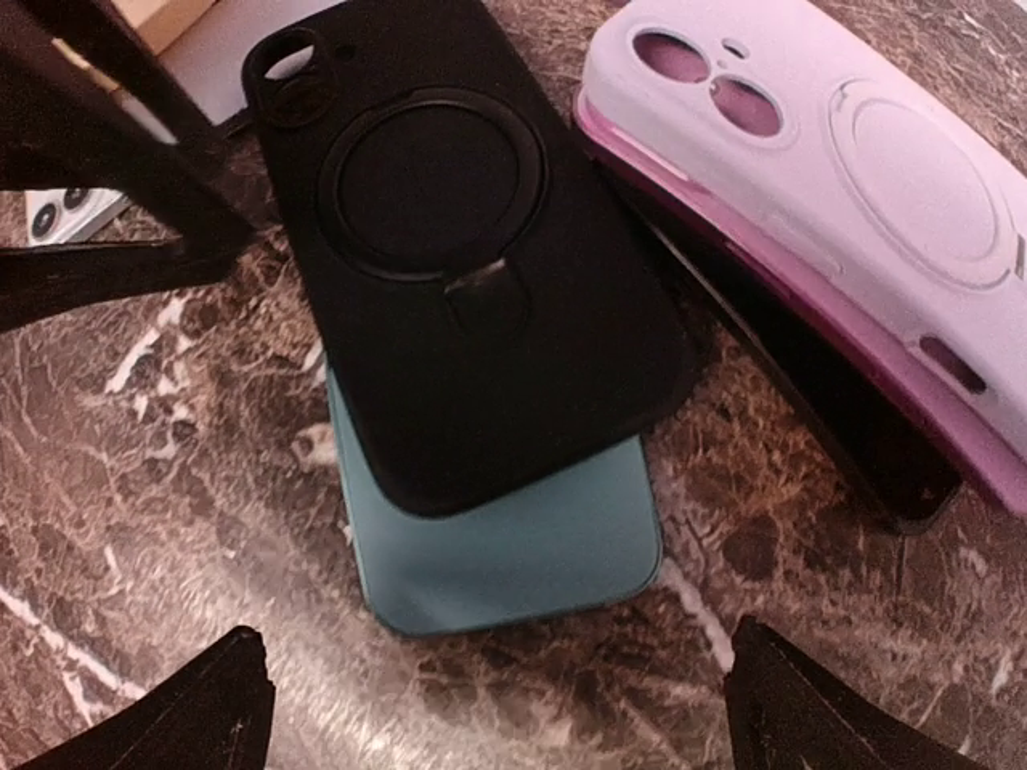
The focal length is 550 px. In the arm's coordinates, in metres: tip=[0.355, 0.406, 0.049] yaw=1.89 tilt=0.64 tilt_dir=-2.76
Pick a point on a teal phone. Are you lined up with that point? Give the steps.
Teal phone: at (568, 544)
Spot straight below the gripper: (505, 633)
Offset right in the picture ≈ 0.014 m
Offset up in the picture ≈ 0.021 m
Picture right, in the arm's axes = (cos(yaw), sin(yaw)) = (cos(1.89), sin(1.89)) = (-0.314, 0.949)
Picture up, in the arm's axes = (-sin(yaw), cos(yaw)) = (-0.949, -0.314)
Move = offset right * picture right + offset up * picture up = 0.014 * (-0.314, 0.949) + 0.021 * (-0.949, -0.314) = (-0.024, 0.007) m
New position = tip + move = (0.355, 0.406) + (-0.024, 0.007) = (0.331, 0.413) m
Distance to move = sqrt((-0.024)^2 + 0.007^2) = 0.025 m
Lined up (within 0.02 m)? 0.025 >= 0.02, so no
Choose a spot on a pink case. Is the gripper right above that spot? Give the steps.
Pink case: at (790, 199)
Spot straight below the gripper: (505, 633)
Offset right in the picture ≈ 0.054 m
Offset up in the picture ≈ 0.082 m
Picture right, in the arm's axes = (cos(yaw), sin(yaw)) = (cos(1.89), sin(1.89)) = (-0.314, 0.949)
Picture up, in the arm's axes = (-sin(yaw), cos(yaw)) = (-0.949, -0.314)
Move = offset right * picture right + offset up * picture up = 0.054 * (-0.314, 0.949) + 0.082 * (-0.949, -0.314) = (-0.095, 0.025) m
New position = tip + move = (0.355, 0.406) + (-0.095, 0.025) = (0.260, 0.431) m
Distance to move = sqrt((-0.095)^2 + 0.025^2) = 0.098 m
Lined up (within 0.02 m)? 0.098 >= 0.02, so no
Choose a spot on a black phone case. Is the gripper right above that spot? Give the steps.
Black phone case: at (498, 321)
Spot straight below the gripper: (505, 633)
Offset right in the picture ≈ -0.001 m
Offset up in the picture ≈ 0.069 m
Picture right, in the arm's axes = (cos(yaw), sin(yaw)) = (cos(1.89), sin(1.89)) = (-0.314, 0.949)
Picture up, in the arm's axes = (-sin(yaw), cos(yaw)) = (-0.949, -0.314)
Move = offset right * picture right + offset up * picture up = -0.001 * (-0.314, 0.949) + 0.069 * (-0.949, -0.314) = (-0.065, -0.023) m
New position = tip + move = (0.355, 0.406) + (-0.065, -0.023) = (0.290, 0.383) m
Distance to move = sqrt((-0.065)^2 + (-0.023)^2) = 0.069 m
Lined up (within 0.02 m)? 0.069 >= 0.02, so no
